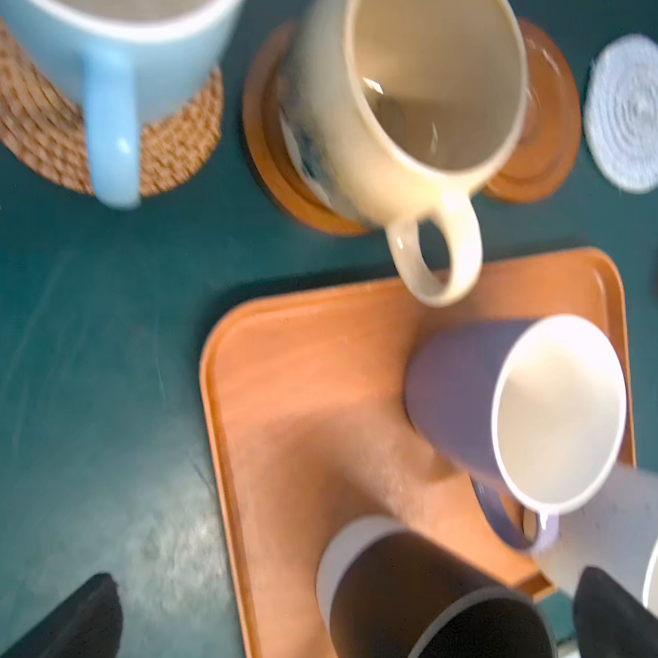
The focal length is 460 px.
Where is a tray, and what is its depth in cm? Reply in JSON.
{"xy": [320, 452], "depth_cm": 26.1}
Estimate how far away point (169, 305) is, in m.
0.23
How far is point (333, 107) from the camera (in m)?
0.16
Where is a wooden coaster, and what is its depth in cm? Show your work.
Location: (541, 164)
Opposite edges: (523, 202), (557, 48)
Size in pixels = √((557 - 523)² + (202 - 48)²) = 158 px
Actual size ≈ 10.2 cm
Depth = focal length · actual size / size in pixels = 460 · 10.2 / 158 = 29.7 cm
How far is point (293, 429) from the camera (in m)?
0.25
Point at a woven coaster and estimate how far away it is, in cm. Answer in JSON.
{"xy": [30, 116], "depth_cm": 19.9}
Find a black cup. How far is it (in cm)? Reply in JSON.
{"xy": [428, 627], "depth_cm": 17.4}
